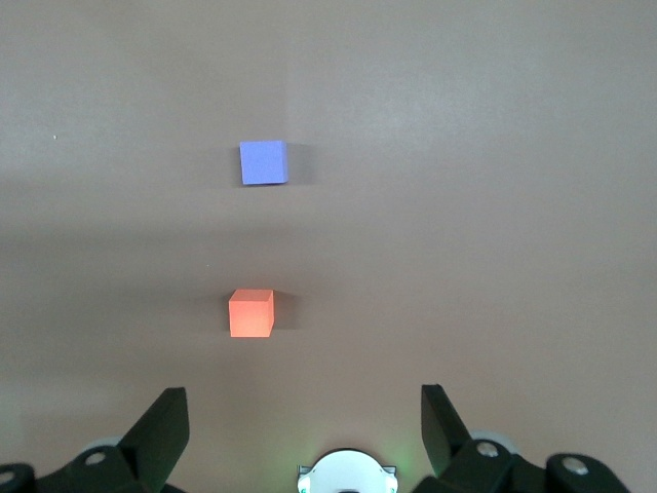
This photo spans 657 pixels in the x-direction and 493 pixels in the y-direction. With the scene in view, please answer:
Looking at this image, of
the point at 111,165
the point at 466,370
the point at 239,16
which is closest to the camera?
the point at 239,16

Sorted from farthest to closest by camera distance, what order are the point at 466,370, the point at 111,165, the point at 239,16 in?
the point at 466,370
the point at 111,165
the point at 239,16

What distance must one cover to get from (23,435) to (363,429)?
0.639 m

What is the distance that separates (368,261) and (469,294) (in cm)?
18.1

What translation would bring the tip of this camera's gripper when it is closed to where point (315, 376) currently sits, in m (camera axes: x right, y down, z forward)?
(-0.017, 0.168, 0.540)

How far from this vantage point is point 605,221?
634 mm

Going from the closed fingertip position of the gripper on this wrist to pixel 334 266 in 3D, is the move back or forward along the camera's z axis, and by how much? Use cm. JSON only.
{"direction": "forward", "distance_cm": 49.5}

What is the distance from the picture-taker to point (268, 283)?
0.667 metres

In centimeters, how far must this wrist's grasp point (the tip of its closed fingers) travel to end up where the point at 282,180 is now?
45.4

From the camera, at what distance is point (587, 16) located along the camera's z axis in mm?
569

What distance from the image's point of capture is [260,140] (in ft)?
2.020

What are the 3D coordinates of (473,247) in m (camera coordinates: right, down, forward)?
(0.233, -0.002, 0.648)

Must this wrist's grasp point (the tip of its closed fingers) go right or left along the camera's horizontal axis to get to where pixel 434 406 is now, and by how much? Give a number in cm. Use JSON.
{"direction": "right", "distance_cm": 4.5}

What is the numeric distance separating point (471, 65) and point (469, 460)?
61.0cm

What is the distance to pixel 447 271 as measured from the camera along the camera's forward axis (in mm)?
657

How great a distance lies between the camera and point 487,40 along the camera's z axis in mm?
578

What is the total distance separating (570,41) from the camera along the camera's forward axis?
57.6 cm

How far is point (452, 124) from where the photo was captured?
606mm

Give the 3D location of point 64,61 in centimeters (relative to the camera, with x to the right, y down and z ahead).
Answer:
(-40.3, -28.2, 59.4)

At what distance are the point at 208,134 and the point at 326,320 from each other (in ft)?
1.176

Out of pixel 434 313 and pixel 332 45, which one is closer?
pixel 332 45

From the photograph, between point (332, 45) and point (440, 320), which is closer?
point (332, 45)

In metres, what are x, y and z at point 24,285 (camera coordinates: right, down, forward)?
(-0.526, 0.063, 0.674)

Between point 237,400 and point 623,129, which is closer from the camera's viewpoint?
point 623,129

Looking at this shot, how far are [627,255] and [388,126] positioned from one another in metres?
0.447

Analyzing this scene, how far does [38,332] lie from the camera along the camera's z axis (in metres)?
0.694

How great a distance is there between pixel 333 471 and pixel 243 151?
57.4cm
